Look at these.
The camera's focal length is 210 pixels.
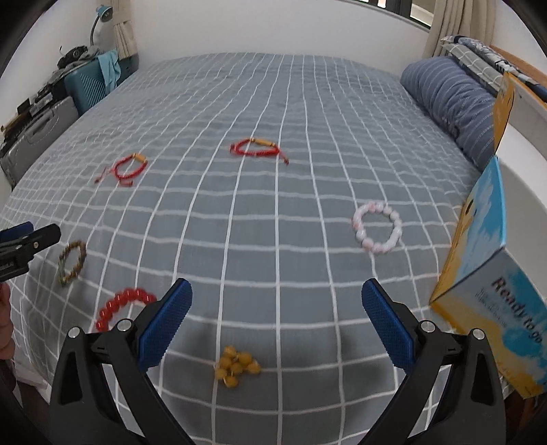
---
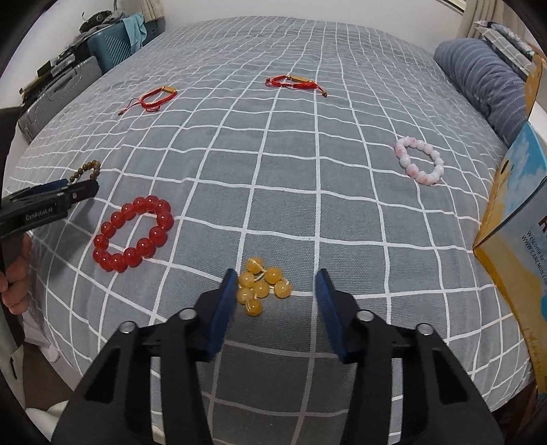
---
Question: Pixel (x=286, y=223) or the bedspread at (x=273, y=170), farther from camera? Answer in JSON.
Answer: {"result": "bedspread at (x=273, y=170)"}

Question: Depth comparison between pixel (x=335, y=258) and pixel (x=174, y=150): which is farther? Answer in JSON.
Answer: {"result": "pixel (x=174, y=150)"}

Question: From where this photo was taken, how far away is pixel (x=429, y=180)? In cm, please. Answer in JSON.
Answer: {"result_cm": 16.4}

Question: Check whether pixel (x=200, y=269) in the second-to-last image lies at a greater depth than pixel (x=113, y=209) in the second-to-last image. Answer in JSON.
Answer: {"result": false}

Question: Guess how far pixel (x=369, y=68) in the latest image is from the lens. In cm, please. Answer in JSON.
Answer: {"result_cm": 39.9}

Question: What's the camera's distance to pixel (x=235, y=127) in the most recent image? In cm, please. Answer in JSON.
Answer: {"result_cm": 19.6}

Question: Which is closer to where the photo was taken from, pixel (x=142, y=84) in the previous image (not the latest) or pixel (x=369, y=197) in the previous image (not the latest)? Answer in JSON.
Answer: {"result": "pixel (x=369, y=197) in the previous image (not the latest)"}

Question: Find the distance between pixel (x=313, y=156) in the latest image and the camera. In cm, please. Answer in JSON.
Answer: {"result_cm": 17.4}

